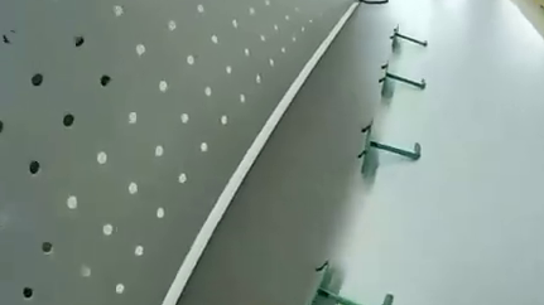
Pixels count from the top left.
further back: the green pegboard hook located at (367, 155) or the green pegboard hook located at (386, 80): green pegboard hook located at (386, 80)
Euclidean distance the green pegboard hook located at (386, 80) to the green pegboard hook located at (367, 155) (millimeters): 103
